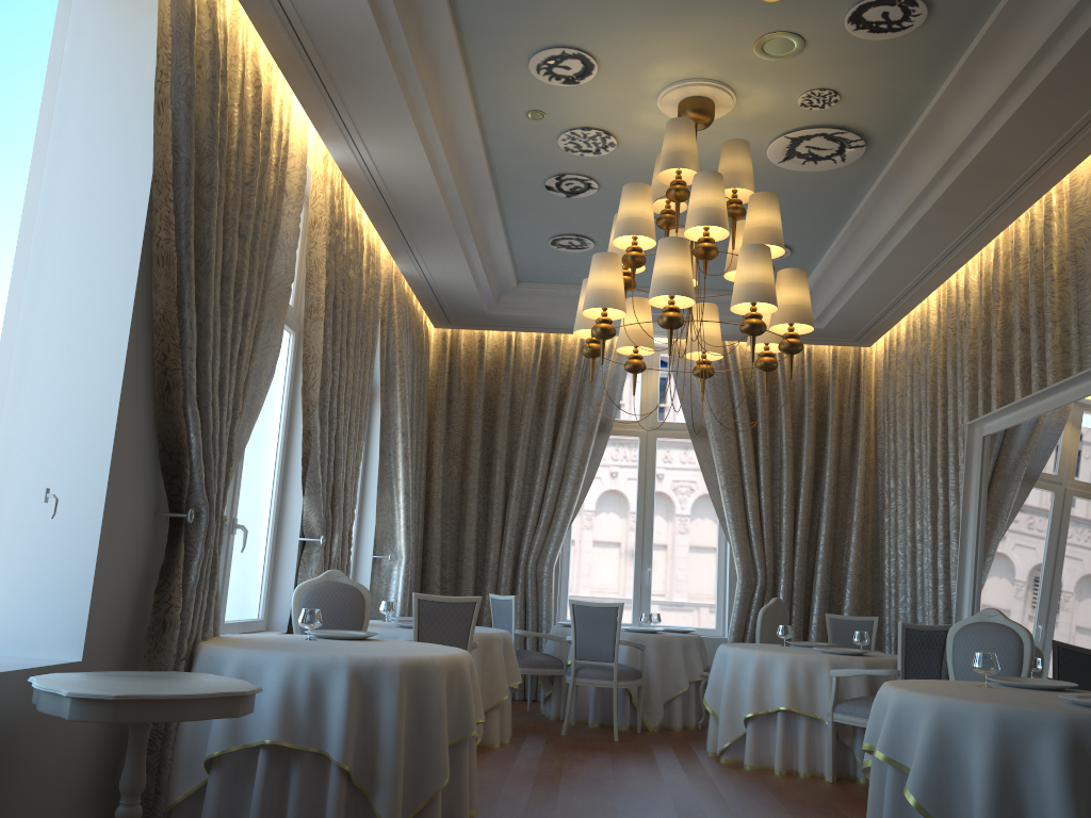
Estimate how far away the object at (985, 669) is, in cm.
468.2
